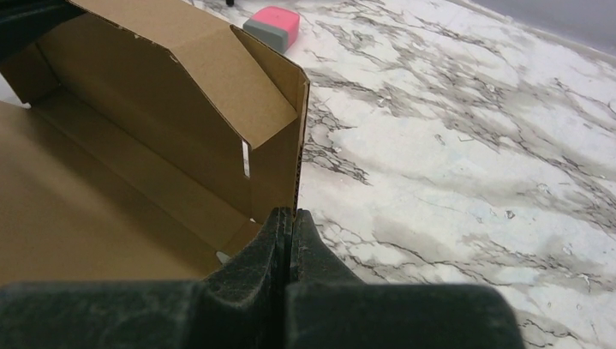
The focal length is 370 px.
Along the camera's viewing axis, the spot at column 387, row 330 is 1.2in out.
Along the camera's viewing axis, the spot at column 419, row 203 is 10.3in out.
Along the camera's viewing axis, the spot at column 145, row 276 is 8.3in out.
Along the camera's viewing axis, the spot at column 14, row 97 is 11.1in out.
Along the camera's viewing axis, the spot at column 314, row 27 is 15.4in out.
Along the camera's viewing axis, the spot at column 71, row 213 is 9.0in out.
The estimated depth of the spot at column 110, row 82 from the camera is 8.8in.
